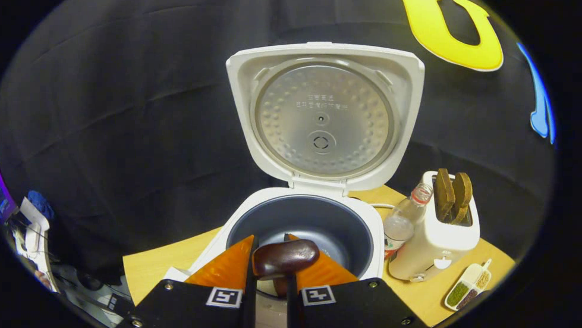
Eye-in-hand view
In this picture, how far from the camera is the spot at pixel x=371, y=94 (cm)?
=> 18.5 centimetres
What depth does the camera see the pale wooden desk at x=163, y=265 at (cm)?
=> 31.5 centimetres
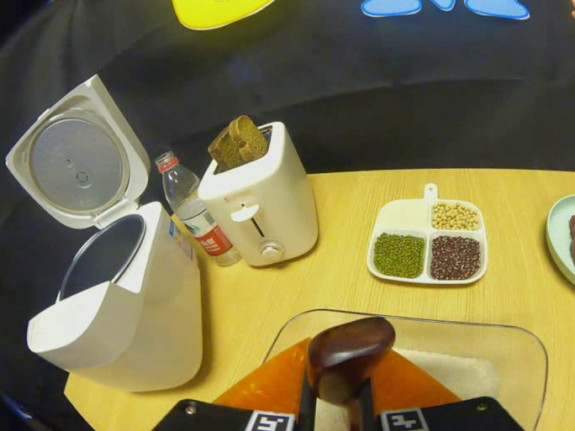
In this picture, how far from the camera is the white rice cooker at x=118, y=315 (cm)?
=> 19.7 centimetres
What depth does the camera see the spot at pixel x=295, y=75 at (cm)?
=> 48.2 centimetres
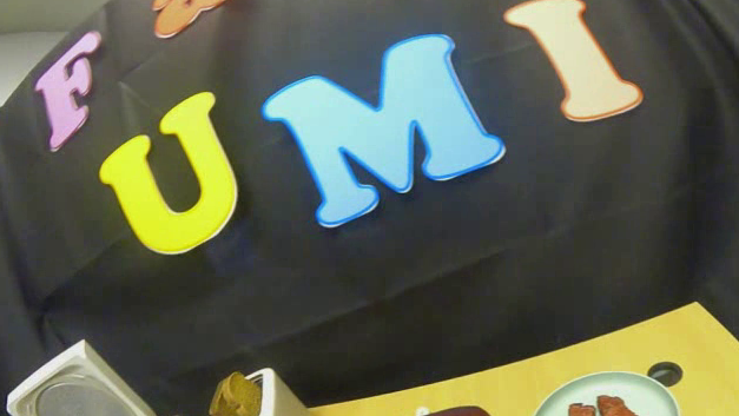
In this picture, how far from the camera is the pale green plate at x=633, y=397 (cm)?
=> 35.5 centimetres
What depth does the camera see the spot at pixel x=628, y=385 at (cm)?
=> 37.6 centimetres
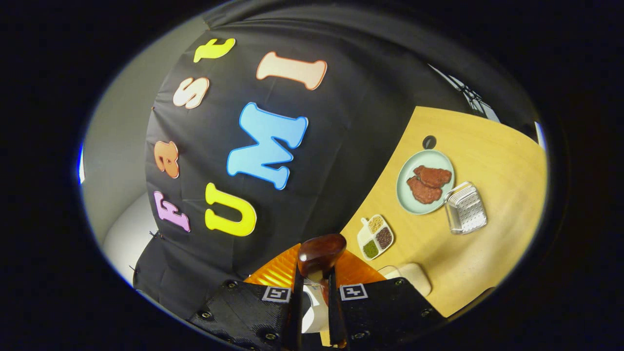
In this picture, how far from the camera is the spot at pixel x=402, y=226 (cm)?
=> 42.2 centimetres
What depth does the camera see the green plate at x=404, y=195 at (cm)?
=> 44.3 centimetres
